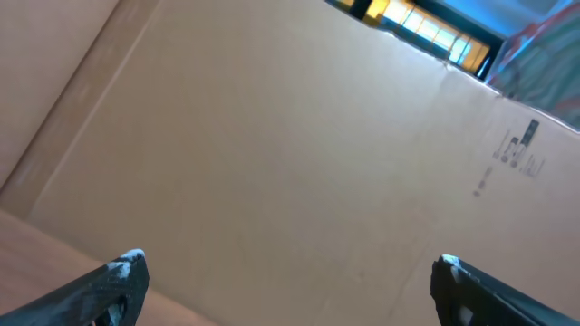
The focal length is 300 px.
Operator: Tell me if the spot at pixel [97, 52] is nearer to the camera than 1000 mm.
Robot: yes
Operator: How far apart, point to point, are the cardboard wall seen at [290, 136] and the spot at pixel [433, 91], in mm?
Robot: 346 mm
Operator: Measure the straight-line distance from the spot at pixel [504, 105] to the spot at pixel [331, 45]. Measure in mm.
Robot: 426 mm
Operator: the depth at the cardboard wall seen at [290, 136], in mm?
Robot: 660 mm
Operator: What depth would a depth sensor at the camera report for the spot at pixel [246, 292], in mm?
Robot: 638 mm
Operator: Quick one: depth of the spot at pixel [504, 105], in mm?
Robot: 678 mm
Operator: Please compute the straight-line distance between the spot at pixel [246, 292] and the spot at pixel [344, 233]. Measure in mm.
Robot: 250 mm
Operator: What is the direct line distance between the spot at pixel [151, 217] and the spot at pixel [97, 52], in mm?
Robot: 396 mm
